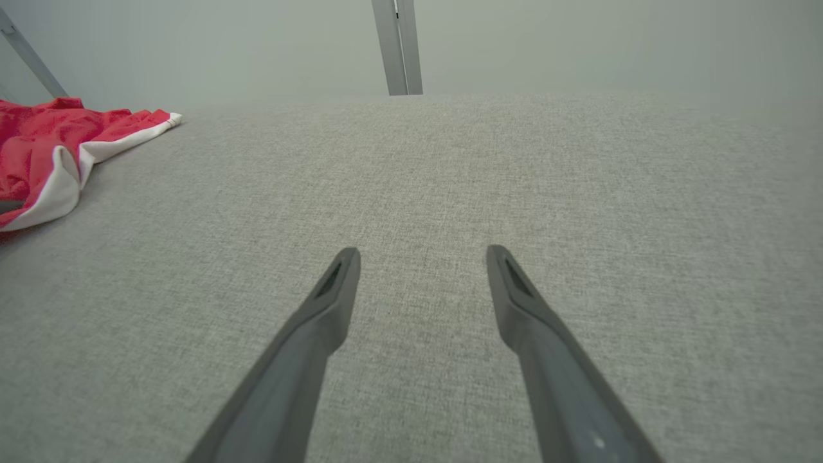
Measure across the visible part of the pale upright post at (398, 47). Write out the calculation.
True span ≈ 7.1 cm
Edge pixels: (380, 49), (417, 45)
Apparent span = sqrt((417 - 380)^2 + (49 - 45)^2) = 37 px
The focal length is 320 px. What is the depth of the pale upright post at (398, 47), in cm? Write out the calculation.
Distance = focal length * true span / apparent span = 320 * 7.1 / 37 = 61.4 cm
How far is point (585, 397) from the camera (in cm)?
6.0
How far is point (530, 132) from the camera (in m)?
0.225
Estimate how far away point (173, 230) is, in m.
0.196
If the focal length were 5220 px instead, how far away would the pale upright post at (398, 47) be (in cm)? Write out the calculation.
Distance = focal length * true span / apparent span = 5220 * 7.1 / 37 = 1001.7 cm
